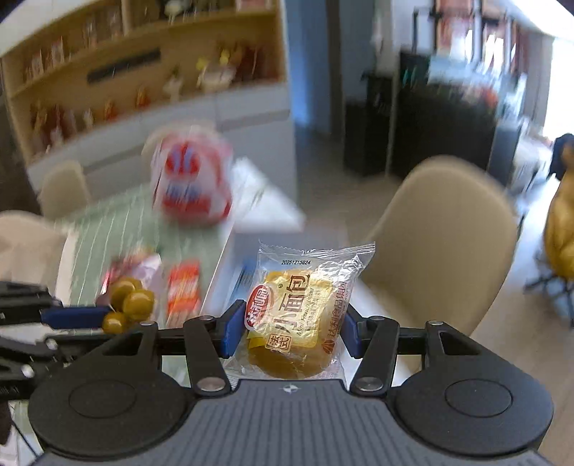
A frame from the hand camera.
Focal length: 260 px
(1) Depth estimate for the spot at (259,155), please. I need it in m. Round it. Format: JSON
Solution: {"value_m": 1.55}
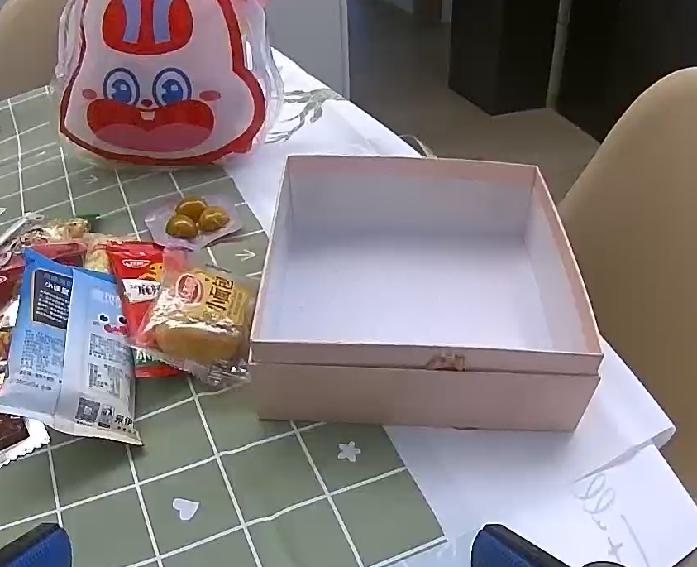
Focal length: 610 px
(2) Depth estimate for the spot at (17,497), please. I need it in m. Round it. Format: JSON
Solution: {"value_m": 0.31}
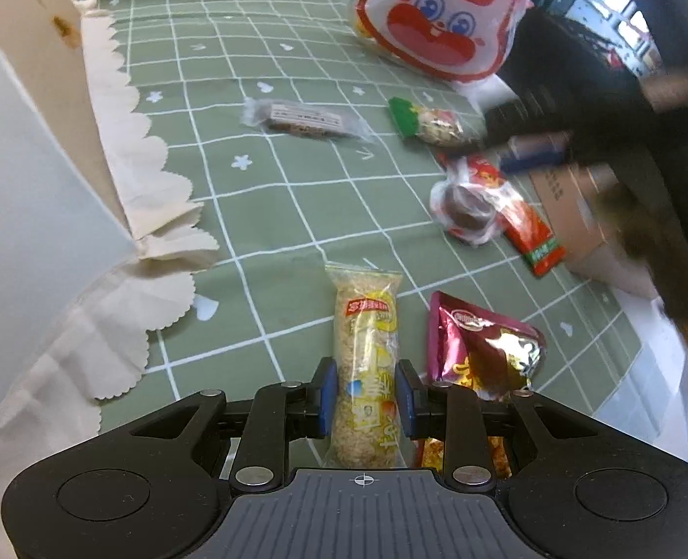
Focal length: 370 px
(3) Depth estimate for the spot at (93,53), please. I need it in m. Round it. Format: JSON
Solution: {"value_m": 0.24}
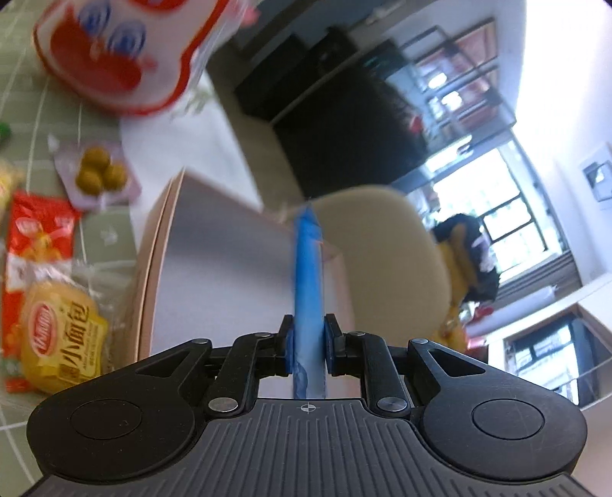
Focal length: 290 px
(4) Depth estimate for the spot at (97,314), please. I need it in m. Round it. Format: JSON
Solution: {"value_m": 0.14}
